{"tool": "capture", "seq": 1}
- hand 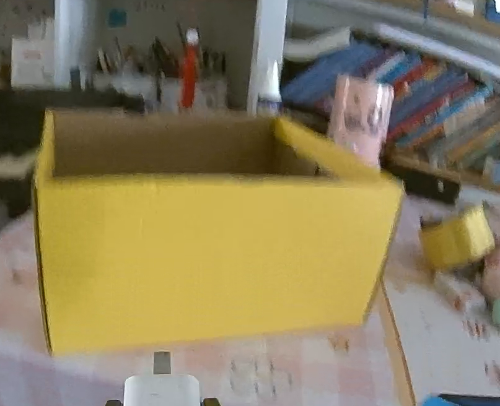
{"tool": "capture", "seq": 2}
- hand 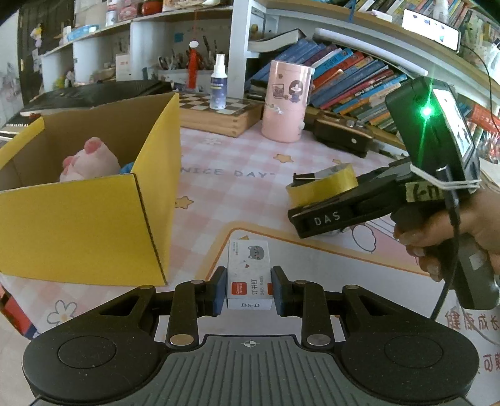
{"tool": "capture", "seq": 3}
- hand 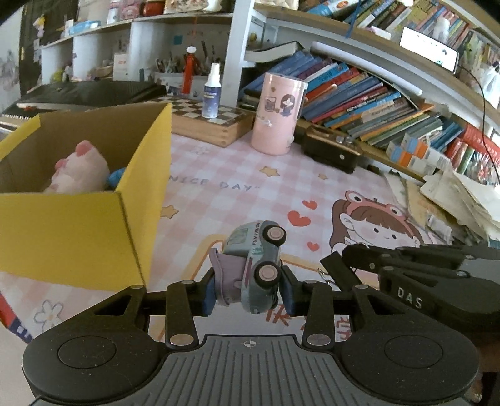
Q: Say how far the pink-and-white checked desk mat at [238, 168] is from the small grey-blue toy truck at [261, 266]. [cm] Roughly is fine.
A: 29
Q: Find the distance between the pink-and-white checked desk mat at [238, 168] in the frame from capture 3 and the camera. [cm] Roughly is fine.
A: 39
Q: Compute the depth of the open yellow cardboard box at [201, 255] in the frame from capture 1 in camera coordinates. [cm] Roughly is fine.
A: 27
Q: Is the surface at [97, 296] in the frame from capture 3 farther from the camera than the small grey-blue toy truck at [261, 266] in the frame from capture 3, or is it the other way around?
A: surface at [97, 296] in the frame from capture 3
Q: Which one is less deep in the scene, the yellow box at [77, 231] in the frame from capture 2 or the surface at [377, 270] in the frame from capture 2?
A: yellow box at [77, 231] in the frame from capture 2
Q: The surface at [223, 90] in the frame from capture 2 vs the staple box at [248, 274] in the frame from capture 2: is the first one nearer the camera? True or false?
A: false
